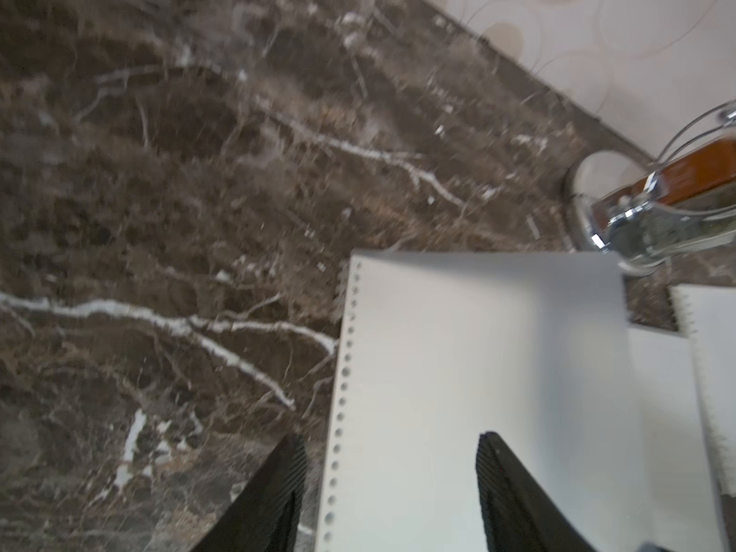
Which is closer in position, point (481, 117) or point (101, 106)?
point (101, 106)

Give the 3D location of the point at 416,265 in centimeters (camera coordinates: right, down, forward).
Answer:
(4.3, -0.9, 26.8)

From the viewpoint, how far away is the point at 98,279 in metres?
0.208

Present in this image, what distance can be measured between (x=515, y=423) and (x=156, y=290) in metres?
0.289

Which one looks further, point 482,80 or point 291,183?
point 482,80

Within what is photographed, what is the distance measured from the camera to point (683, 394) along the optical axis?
308mm

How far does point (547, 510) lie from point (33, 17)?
39.1 centimetres

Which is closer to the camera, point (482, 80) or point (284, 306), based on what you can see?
point (284, 306)

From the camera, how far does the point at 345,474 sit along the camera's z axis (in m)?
0.215

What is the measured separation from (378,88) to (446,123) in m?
0.076

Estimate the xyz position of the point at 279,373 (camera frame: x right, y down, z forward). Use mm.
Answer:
(-61, 64, 222)

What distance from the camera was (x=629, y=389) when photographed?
0.292 metres

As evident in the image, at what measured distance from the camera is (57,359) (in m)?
0.194

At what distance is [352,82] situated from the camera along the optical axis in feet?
0.969

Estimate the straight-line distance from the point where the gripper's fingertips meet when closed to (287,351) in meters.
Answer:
0.145

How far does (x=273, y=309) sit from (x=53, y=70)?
0.218m

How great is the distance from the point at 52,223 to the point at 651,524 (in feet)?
1.708

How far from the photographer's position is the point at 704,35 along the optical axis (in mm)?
311

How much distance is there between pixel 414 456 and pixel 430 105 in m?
0.304

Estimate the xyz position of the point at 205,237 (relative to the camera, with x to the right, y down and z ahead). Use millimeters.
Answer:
(-115, -26, 230)

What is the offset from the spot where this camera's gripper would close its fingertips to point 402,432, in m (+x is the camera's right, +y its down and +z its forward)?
(0.020, 0.060, 0.136)

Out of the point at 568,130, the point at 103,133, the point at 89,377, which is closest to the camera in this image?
the point at 89,377

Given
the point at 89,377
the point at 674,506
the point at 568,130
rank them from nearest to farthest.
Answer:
1. the point at 89,377
2. the point at 674,506
3. the point at 568,130

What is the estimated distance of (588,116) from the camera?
41.6 centimetres

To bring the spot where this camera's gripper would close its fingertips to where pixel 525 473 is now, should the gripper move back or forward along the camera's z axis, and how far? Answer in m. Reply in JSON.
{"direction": "back", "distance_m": 0.021}

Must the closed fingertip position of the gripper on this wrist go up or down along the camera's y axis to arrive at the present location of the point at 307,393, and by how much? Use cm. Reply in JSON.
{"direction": "down", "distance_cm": 2.8}

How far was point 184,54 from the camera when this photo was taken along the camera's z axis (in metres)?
0.258
